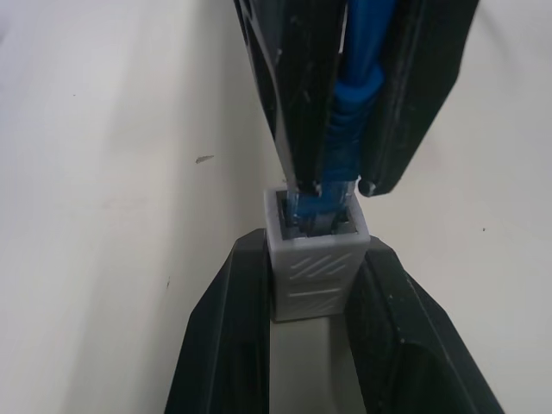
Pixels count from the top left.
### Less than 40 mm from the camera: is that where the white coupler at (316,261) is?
no

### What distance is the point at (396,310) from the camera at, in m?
0.06

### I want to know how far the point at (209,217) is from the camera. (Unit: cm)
11

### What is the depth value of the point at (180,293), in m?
0.10

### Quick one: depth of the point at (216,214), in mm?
115

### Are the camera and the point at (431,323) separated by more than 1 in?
yes

